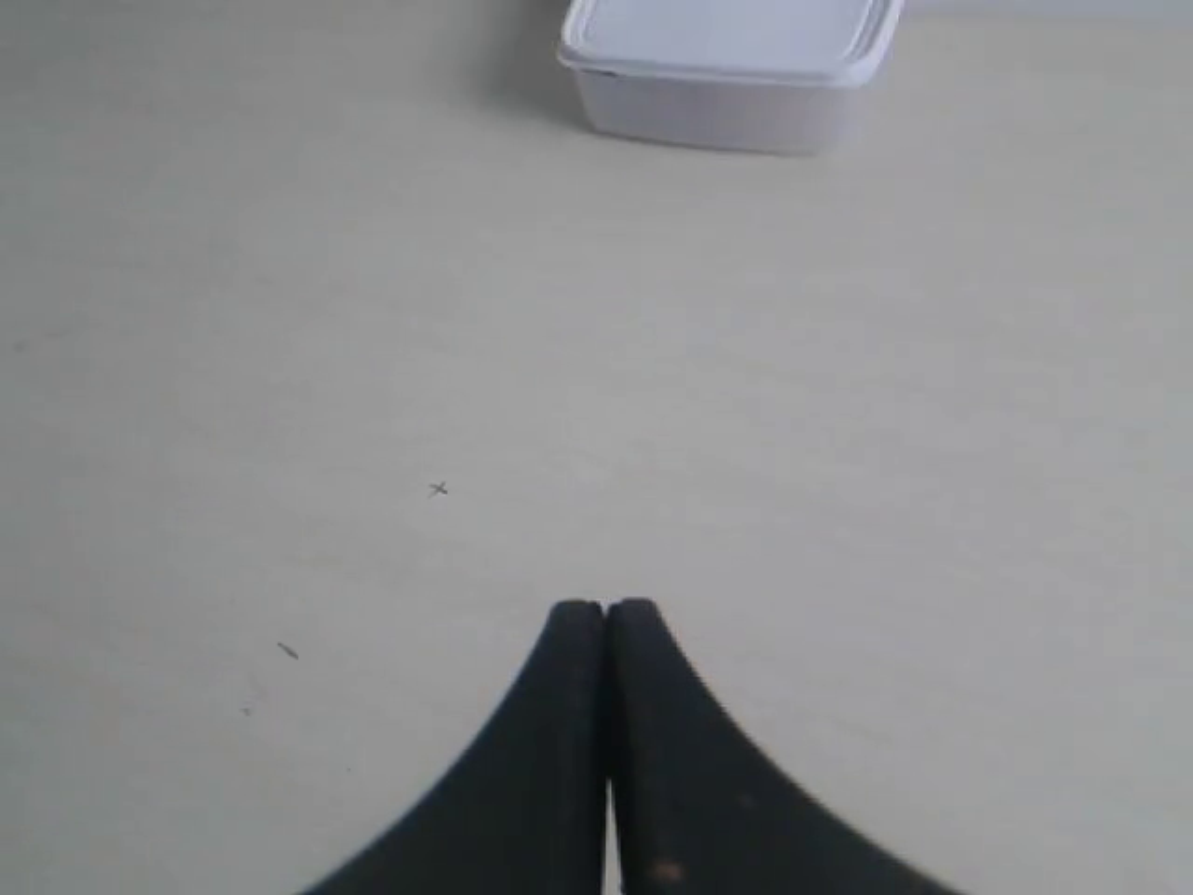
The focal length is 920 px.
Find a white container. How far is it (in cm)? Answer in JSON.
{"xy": [733, 62], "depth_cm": 50.9}
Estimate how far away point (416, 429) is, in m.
0.506
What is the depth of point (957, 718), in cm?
38.1
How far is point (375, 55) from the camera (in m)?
0.681
